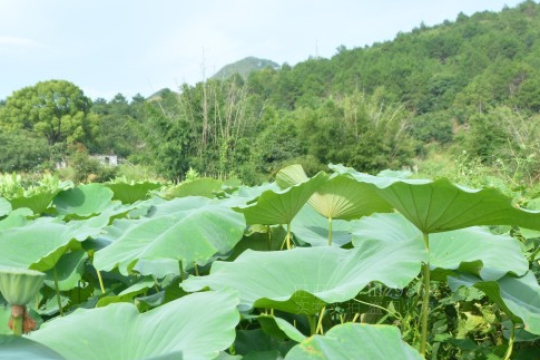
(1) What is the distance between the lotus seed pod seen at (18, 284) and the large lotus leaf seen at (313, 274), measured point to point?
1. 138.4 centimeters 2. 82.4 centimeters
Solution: 2. 82.4 centimeters
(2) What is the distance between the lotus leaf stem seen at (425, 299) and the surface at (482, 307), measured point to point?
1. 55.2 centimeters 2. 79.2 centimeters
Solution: 2. 79.2 centimeters
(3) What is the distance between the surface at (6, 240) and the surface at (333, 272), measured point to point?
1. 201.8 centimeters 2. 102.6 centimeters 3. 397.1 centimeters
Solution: 2. 102.6 centimeters
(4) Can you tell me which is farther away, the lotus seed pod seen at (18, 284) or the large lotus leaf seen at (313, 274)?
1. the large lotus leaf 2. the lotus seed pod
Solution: 1. the large lotus leaf
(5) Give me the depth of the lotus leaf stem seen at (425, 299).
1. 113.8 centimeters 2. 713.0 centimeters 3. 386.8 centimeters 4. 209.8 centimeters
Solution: 4. 209.8 centimeters
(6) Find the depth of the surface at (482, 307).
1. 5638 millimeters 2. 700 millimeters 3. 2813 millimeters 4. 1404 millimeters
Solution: 3. 2813 millimeters
